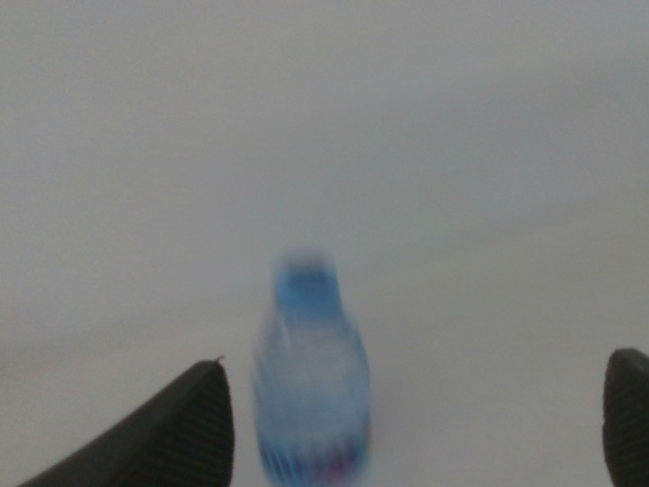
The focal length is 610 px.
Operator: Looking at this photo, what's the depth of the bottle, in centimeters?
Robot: about 31.8 centimeters
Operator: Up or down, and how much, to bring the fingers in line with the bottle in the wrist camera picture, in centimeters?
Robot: down: 12.2 centimeters
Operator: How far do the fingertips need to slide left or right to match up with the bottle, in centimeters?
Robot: left: 4.3 centimeters
